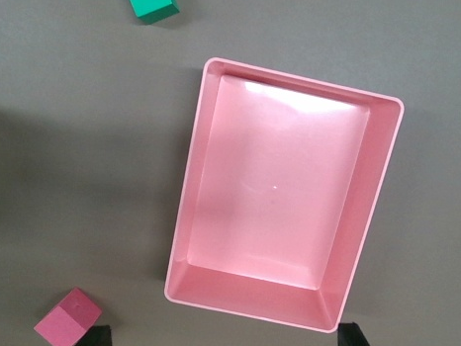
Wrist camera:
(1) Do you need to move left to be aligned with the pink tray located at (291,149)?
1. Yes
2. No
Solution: 2.
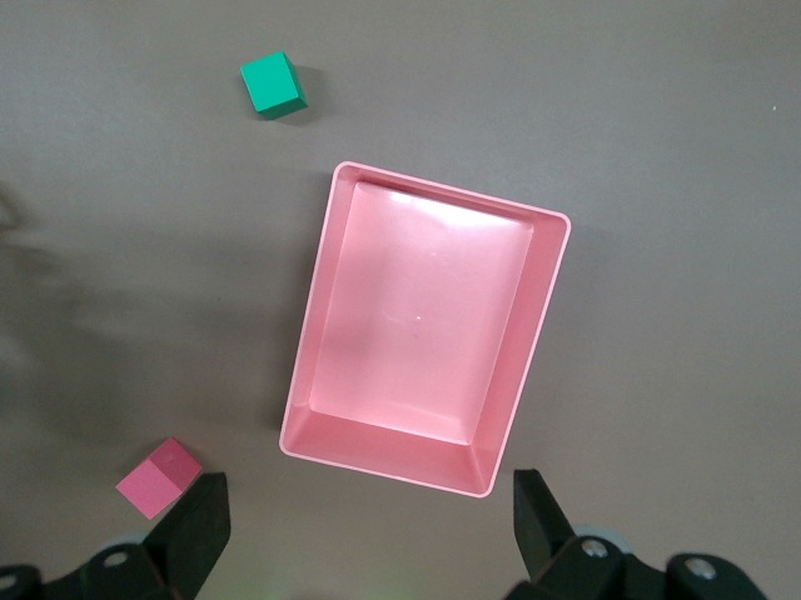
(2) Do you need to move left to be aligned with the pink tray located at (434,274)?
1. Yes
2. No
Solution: 2.
